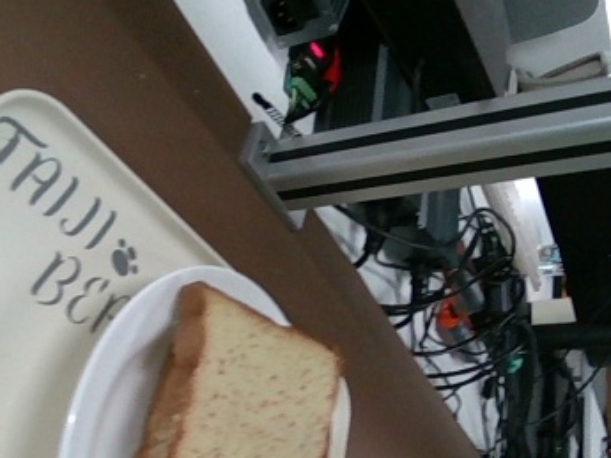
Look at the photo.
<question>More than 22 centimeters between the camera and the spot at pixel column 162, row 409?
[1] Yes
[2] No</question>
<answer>[1] Yes</answer>
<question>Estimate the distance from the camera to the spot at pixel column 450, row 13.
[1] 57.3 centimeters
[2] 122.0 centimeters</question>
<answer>[1] 57.3 centimeters</answer>
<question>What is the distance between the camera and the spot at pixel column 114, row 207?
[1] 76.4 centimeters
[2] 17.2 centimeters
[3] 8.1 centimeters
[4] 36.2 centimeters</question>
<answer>[4] 36.2 centimeters</answer>
